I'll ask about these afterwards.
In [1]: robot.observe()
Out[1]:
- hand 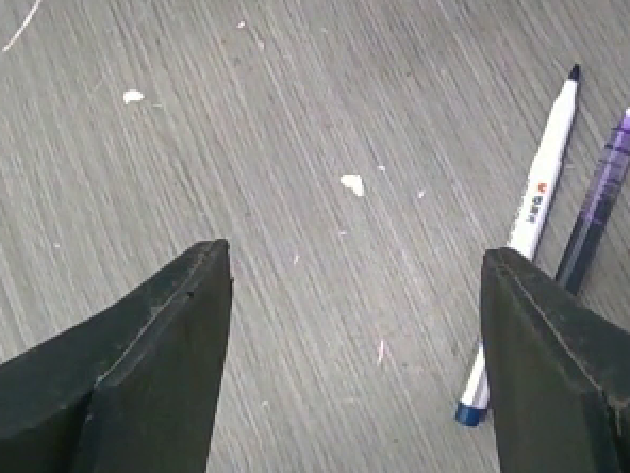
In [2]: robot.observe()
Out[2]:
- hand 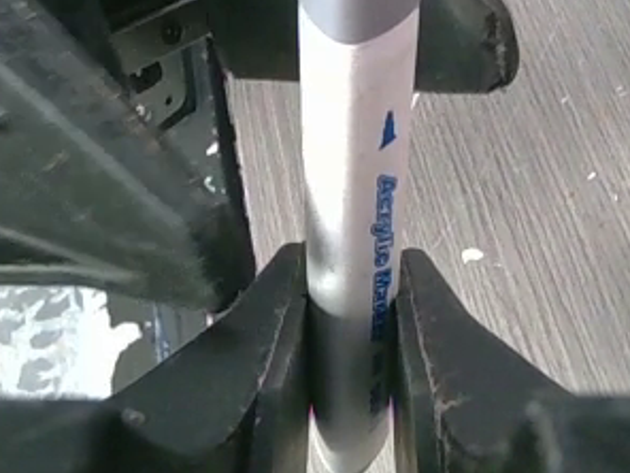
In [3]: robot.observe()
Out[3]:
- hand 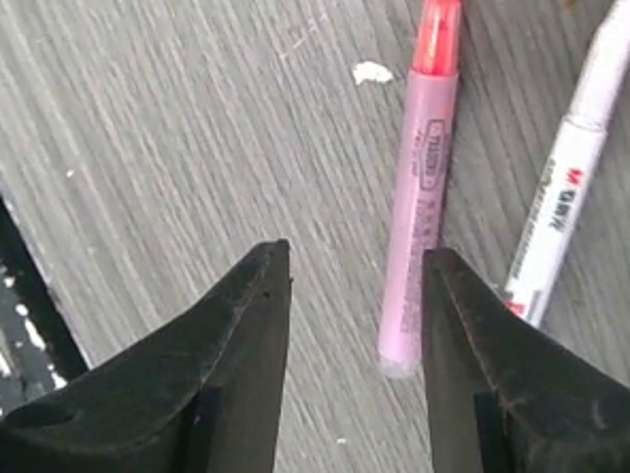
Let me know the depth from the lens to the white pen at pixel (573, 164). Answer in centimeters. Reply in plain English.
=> Estimated at 17.8 centimeters.
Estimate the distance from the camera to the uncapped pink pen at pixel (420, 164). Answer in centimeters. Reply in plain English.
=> I'd say 18.8 centimeters.
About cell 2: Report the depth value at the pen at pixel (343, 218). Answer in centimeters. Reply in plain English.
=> It's about 9.8 centimeters away.
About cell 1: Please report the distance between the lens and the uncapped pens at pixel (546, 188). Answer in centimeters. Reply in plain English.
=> Close to 29.3 centimeters.
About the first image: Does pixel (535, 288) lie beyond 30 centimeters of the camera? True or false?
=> false
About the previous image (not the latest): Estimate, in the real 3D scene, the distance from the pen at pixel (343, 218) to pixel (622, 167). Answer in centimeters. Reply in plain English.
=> Just about 22.6 centimeters.
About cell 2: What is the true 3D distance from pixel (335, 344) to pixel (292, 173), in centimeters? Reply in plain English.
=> roughly 30.5 centimeters
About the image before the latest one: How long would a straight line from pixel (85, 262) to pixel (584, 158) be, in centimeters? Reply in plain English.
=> I'd say 23.6 centimeters.
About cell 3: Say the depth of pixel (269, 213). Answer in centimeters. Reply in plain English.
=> Roughly 21.7 centimeters.
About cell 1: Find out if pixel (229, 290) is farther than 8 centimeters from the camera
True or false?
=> true
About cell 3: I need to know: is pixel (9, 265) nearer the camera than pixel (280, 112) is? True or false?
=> false
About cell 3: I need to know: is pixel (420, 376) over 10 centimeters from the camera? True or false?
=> true
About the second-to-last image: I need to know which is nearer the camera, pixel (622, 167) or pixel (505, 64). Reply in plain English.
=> Closer: pixel (505, 64)
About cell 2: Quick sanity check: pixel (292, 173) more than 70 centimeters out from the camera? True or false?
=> false
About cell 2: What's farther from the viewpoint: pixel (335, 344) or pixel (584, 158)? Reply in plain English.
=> Pixel (584, 158) is the more distant one.
